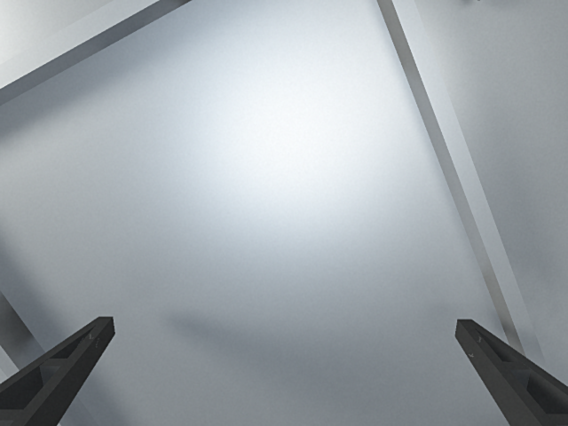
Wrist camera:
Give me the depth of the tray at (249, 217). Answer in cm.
Approx. 13.1 centimetres

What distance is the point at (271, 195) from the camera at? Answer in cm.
Approx. 12.9 centimetres

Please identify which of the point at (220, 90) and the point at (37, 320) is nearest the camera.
The point at (220, 90)

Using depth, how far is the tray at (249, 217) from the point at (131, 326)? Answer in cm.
Approx. 5.7 centimetres

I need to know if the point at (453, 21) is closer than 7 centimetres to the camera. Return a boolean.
False

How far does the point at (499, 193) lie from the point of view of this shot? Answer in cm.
Approx. 13.2 centimetres

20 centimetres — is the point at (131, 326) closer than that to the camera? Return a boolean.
True

